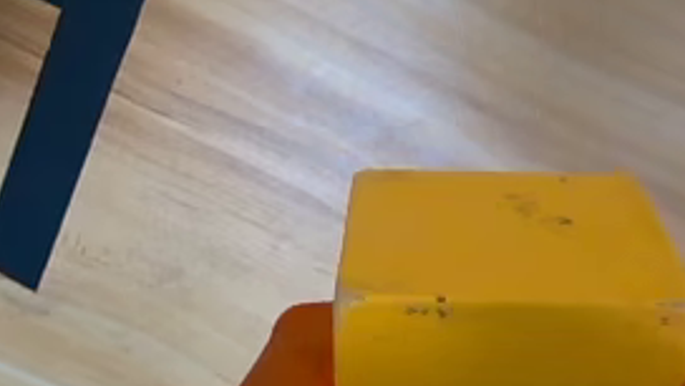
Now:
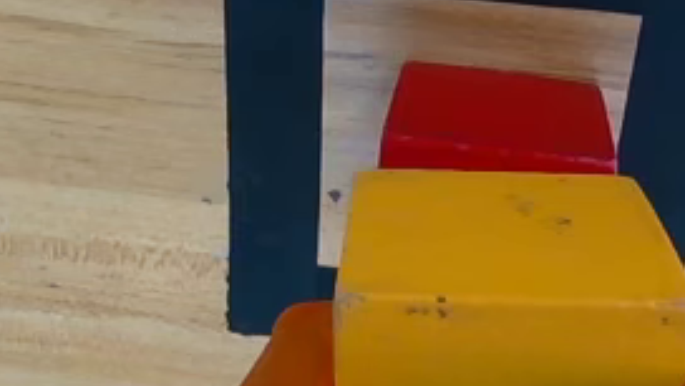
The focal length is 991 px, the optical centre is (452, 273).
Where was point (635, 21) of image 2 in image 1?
[56, 11]
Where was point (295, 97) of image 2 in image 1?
out of view
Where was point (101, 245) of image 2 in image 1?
out of view
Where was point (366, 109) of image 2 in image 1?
out of view
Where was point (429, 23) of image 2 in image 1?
out of view
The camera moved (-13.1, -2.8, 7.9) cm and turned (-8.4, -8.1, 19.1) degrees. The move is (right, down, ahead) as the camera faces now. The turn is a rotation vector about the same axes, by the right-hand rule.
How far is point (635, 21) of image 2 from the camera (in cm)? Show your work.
Match in image 1: (56, 11)
Lens distortion: small
Without the rotation = (56, 11) rotated by (8.4, 8.1, -19.1) degrees = (111, -8)
Shift in x = 111 - 635 = -524 px
Pixels from centre = 111 - 452 = -341 px
Depth = (focal length * move right - pixels from centre * move ahead) / shift = (991 * (-13.1) - (-341) * 7.9) / (-524) = (-12982.1 - (-2693.9)) / (-524) = -10288.2 / (-524) = 19.6 cm
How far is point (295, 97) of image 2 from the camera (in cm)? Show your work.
Match in image 1: out of view, so can't triangulate
Estimated depth: about 20.4 cm
